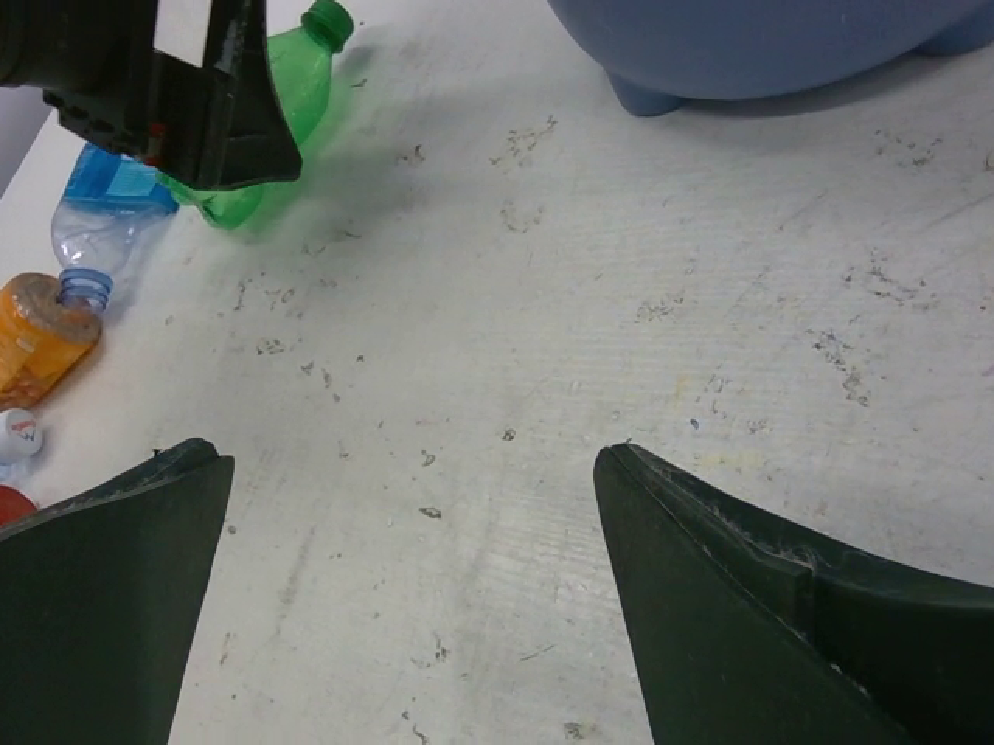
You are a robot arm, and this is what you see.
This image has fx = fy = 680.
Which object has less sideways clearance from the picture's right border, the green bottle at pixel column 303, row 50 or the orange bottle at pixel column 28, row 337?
The green bottle.
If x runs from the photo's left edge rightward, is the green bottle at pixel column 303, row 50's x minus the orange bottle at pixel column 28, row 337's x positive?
Yes.
